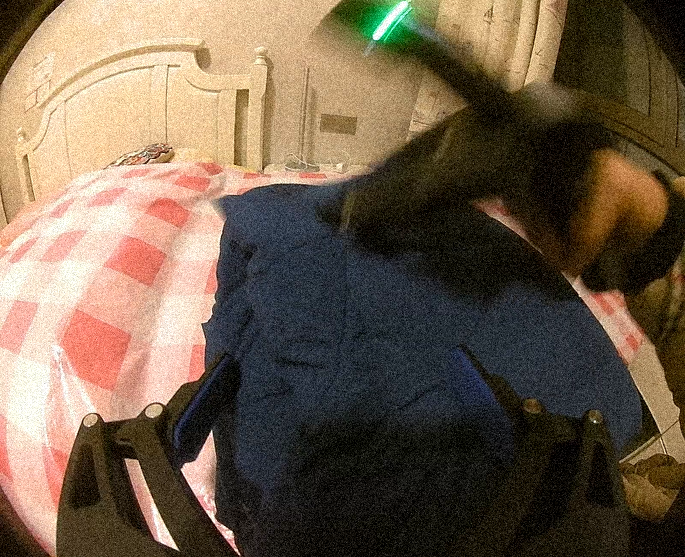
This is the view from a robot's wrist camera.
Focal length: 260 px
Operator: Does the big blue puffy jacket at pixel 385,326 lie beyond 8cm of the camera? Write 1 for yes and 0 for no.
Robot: 1
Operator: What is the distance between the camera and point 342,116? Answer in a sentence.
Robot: The depth is 105.8cm.
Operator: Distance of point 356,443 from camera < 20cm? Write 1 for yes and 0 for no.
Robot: 1
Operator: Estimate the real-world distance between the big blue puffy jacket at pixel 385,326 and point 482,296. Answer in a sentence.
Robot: I get 6.3cm.
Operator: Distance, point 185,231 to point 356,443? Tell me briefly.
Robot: Around 30.3cm, point to point.
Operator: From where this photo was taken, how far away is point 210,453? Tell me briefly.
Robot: Roughly 11.2cm.
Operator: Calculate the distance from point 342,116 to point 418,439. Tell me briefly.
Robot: Around 128.0cm.
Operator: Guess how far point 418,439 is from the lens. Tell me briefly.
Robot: 8.3cm from the camera.
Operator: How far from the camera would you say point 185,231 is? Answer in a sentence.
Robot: Point 185,231 sits about 27.9cm away.
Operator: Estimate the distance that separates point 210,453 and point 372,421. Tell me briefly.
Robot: 9.9cm or so.
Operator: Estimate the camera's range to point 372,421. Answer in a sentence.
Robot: The camera is 8.8cm from point 372,421.
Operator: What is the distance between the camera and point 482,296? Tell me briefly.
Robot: About 13.5cm from the camera.
